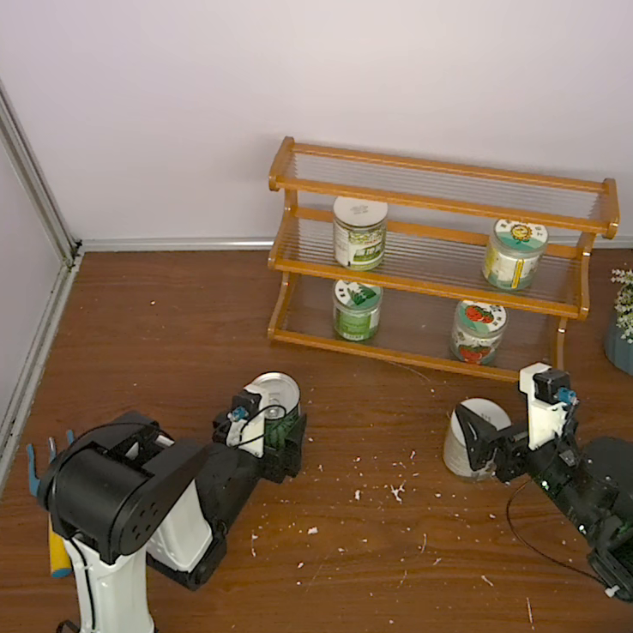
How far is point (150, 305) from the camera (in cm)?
114.5
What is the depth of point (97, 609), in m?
0.580
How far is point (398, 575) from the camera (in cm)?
83.8
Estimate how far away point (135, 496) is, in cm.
51.0
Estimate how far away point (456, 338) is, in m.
1.011
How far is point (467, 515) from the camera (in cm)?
89.0
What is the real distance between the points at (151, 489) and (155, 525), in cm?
4.8
